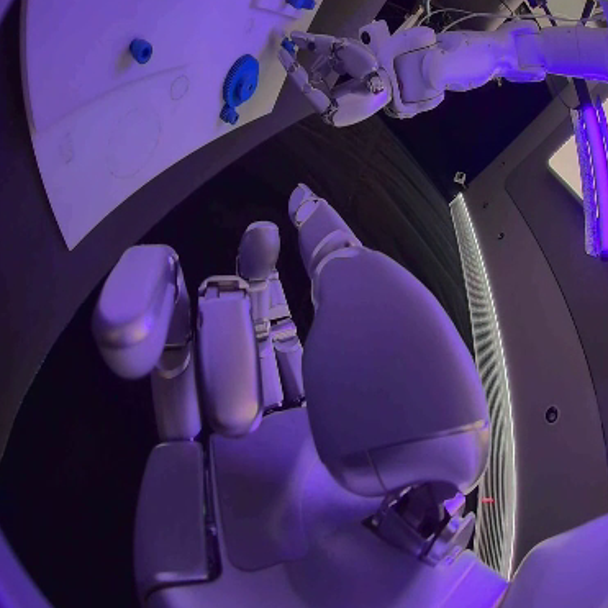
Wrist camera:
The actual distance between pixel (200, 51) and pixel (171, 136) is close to 7 cm.
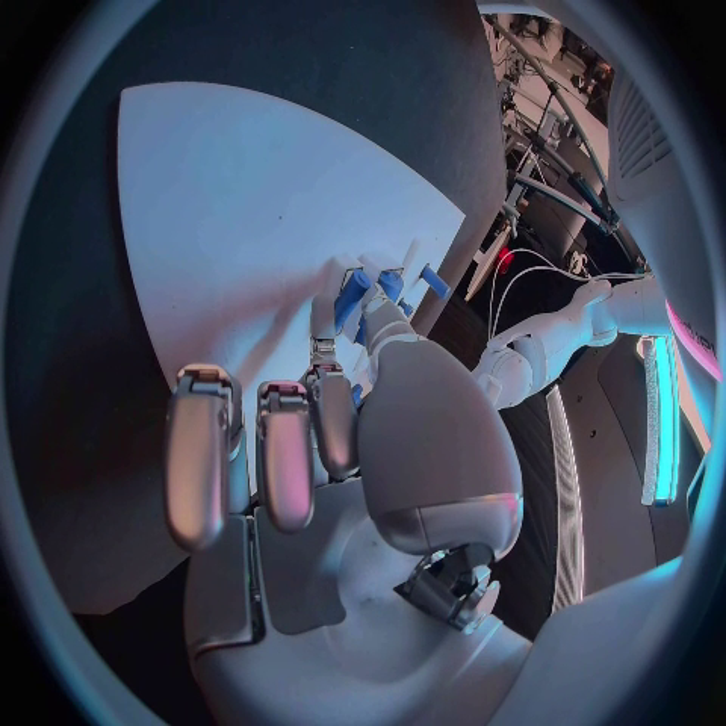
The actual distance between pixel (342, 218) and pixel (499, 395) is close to 32 cm.
